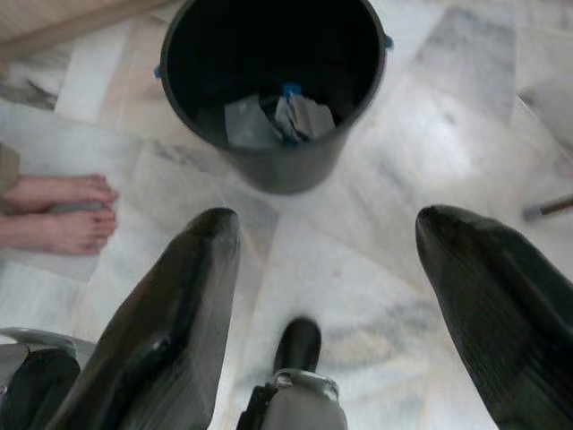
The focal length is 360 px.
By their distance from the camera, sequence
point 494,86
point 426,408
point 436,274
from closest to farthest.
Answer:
point 436,274 → point 426,408 → point 494,86

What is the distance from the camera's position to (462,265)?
0.252ft

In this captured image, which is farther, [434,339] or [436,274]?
[434,339]

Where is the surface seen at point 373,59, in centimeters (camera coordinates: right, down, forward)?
(11.6, -19.5, 47.1)

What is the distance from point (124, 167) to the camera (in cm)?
74.8

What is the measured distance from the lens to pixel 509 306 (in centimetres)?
6.2

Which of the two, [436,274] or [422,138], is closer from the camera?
[436,274]

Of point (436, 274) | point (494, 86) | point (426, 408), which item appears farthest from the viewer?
point (494, 86)

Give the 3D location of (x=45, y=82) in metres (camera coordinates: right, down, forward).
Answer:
(-0.537, -0.286, 0.824)

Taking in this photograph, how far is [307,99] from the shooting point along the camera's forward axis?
28.42 inches

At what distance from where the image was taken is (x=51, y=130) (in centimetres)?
79.3

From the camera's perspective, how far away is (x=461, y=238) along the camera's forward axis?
7.6 centimetres

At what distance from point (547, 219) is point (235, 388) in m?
0.647

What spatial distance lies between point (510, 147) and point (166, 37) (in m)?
0.643

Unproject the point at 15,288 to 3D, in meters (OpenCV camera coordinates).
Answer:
(-0.520, 0.153, 0.710)

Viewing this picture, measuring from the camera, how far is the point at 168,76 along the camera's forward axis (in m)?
0.464

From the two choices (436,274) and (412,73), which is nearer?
(436,274)

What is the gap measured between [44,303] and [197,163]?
395mm

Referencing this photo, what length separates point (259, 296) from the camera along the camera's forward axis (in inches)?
26.27

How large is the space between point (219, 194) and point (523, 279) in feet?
2.222

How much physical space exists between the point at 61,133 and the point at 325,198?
0.583m

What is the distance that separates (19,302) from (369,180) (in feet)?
2.336

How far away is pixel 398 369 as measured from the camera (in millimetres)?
630
